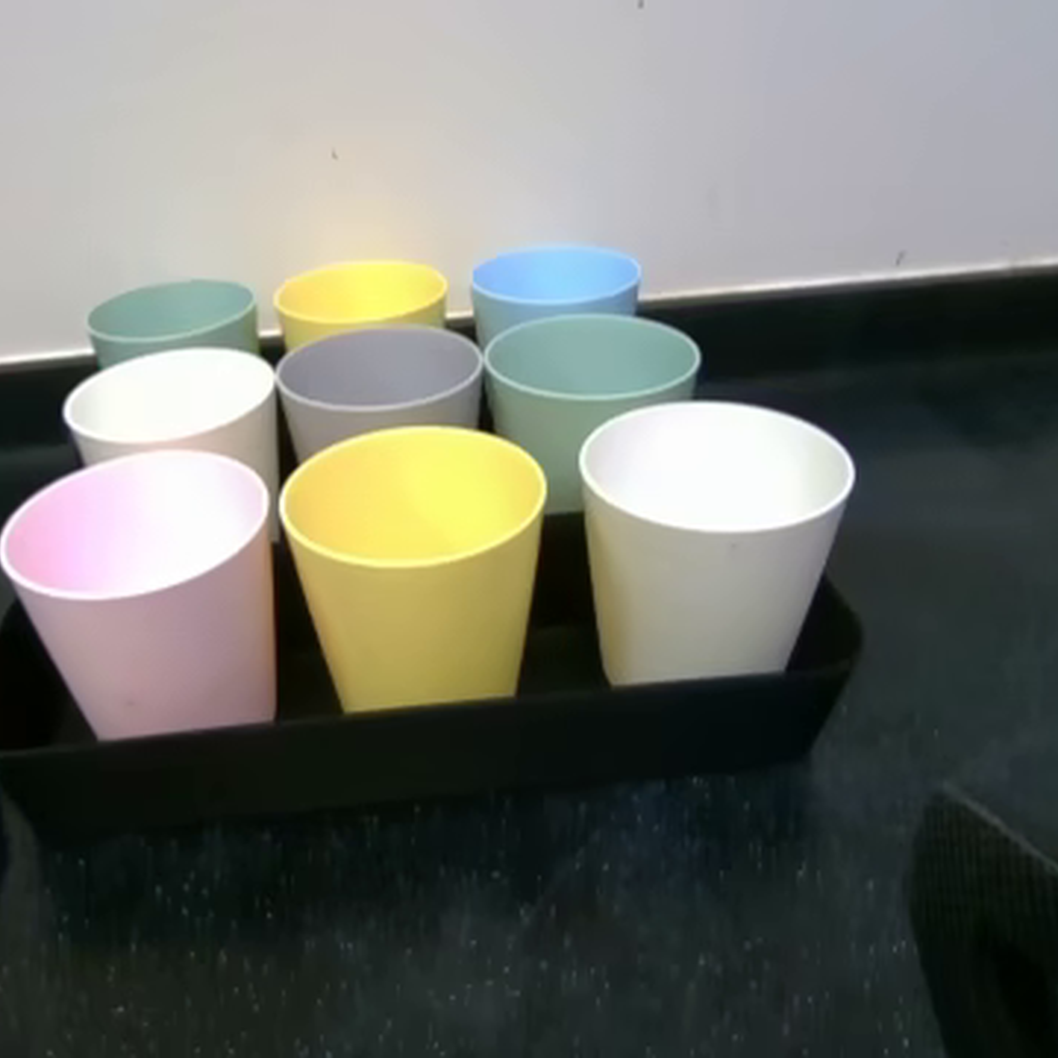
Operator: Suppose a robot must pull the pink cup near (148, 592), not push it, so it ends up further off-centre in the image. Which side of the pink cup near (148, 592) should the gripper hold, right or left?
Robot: left
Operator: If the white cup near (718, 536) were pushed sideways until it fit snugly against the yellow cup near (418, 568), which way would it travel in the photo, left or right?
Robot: left
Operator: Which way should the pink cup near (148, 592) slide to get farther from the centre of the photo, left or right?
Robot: left
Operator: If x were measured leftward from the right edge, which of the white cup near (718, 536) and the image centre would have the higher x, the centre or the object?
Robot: the centre
